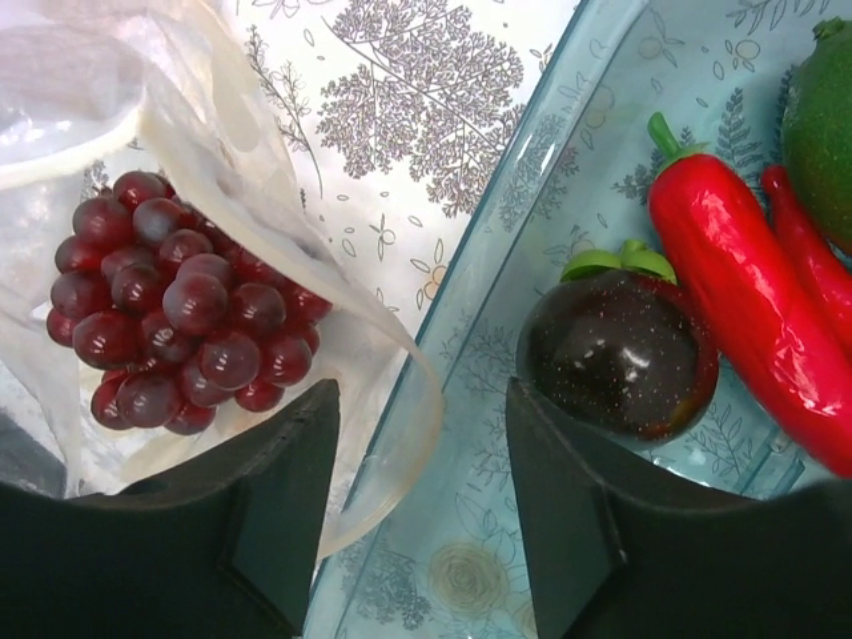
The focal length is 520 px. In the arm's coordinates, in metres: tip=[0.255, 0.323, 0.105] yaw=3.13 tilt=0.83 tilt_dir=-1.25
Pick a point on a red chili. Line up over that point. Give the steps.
Red chili: pixel (746, 294)
Where the gripper would land: (437, 383)
Error right in the picture ≈ 0.090 m
Error up in the picture ≈ 0.028 m
Picture right, in the arm's axes = (cos(yaw), sin(yaw)) = (cos(3.13), sin(3.13)) = (-1.000, 0.012)
Picture up, in the arm's axes = (-sin(yaw), cos(yaw)) = (-0.012, -1.000)
Move = error right · picture right + error up · picture up = 0.090 · (-1.000, 0.012) + 0.028 · (-0.012, -1.000) = (-0.090, -0.027) m
New position = tip + move = (0.255, 0.323) + (-0.090, -0.027) = (0.165, 0.296) m
Length of the move = √((-0.090)² + (-0.027)²) = 0.094 m
Lined up already (within 0.02 m)? 0.094 ≥ 0.02, so no
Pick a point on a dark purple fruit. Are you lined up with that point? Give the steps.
Dark purple fruit: pixel (619, 352)
Where the gripper would land: (437, 383)
Error right in the picture ≈ 0.053 m
Error up in the picture ≈ 0.011 m
Picture right, in the arm's axes = (cos(yaw), sin(yaw)) = (cos(3.13), sin(3.13)) = (-1.000, 0.012)
Picture up, in the arm's axes = (-sin(yaw), cos(yaw)) = (-0.012, -1.000)
Move = error right · picture right + error up · picture up = 0.053 · (-1.000, 0.012) + 0.011 · (-0.012, -1.000) = (-0.053, -0.010) m
New position = tip + move = (0.255, 0.323) + (-0.053, -0.010) = (0.202, 0.313) m
Length of the move = √((-0.053)² + (-0.010)²) = 0.054 m
Lined up (within 0.02 m)? 0.054 ≥ 0.02, so no
